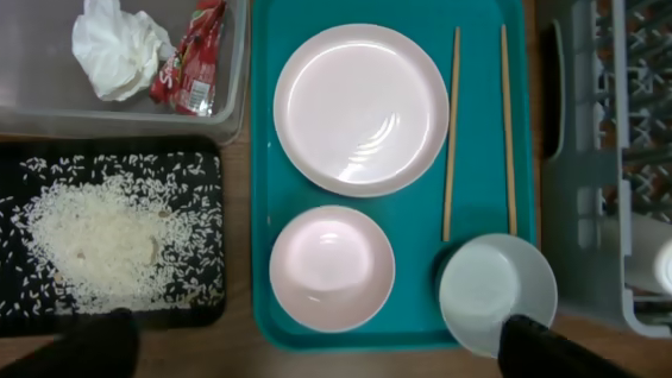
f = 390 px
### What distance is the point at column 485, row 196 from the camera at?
438 millimetres

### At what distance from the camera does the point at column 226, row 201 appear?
415 millimetres

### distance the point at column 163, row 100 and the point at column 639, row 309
530 millimetres

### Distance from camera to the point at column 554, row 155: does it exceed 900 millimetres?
no

